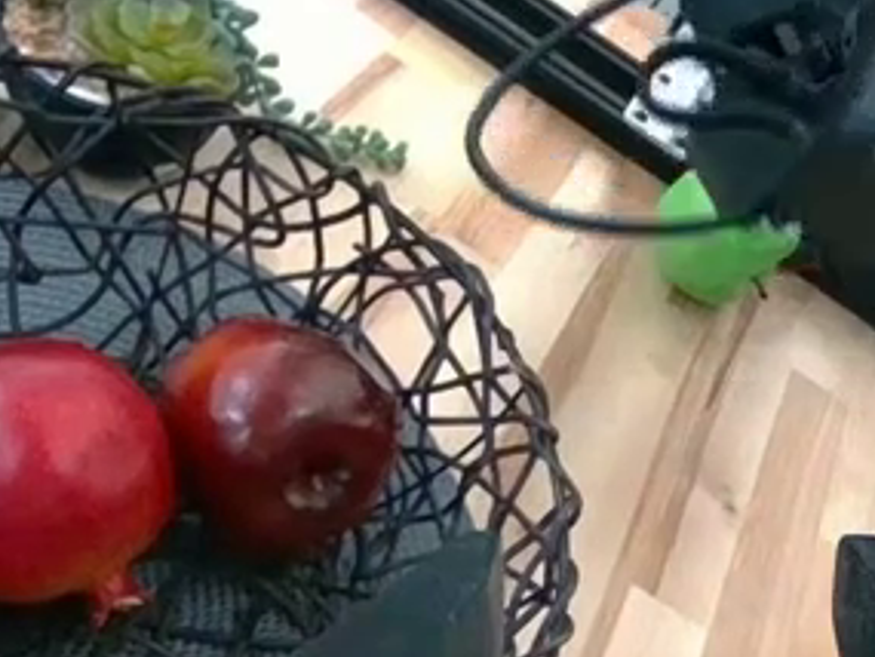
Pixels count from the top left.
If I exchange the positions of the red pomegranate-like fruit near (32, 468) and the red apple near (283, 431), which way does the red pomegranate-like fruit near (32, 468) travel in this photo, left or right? Right.
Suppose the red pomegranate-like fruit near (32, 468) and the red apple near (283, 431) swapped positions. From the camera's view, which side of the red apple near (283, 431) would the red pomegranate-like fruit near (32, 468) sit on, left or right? Right.
